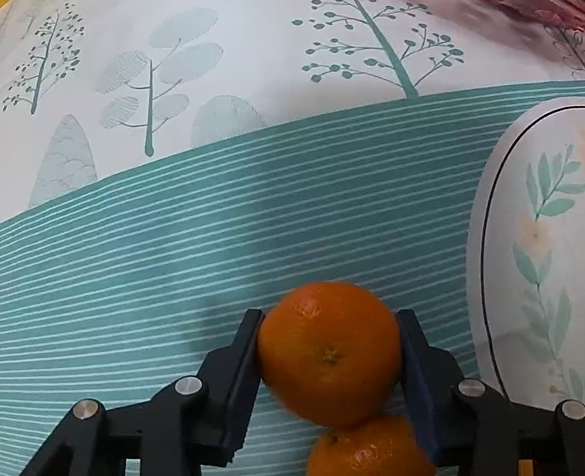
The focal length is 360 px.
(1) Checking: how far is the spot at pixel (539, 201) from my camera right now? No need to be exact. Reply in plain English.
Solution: From where the picture was taken, the spot at pixel (539, 201) is about 13 cm away.
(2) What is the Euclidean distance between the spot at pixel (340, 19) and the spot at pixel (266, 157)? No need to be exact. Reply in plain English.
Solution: Measured point to point, the spot at pixel (340, 19) and the spot at pixel (266, 157) are 9 cm apart.
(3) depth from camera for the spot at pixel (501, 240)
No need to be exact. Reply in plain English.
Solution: Looking through the camera, the spot at pixel (501, 240) is about 13 cm away.
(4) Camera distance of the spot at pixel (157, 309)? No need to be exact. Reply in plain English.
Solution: The spot at pixel (157, 309) has a depth from the camera of 14 cm.
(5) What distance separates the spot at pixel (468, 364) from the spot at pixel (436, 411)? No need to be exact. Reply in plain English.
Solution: The estimated distance from the spot at pixel (436, 411) to the spot at pixel (468, 364) is 6 cm.
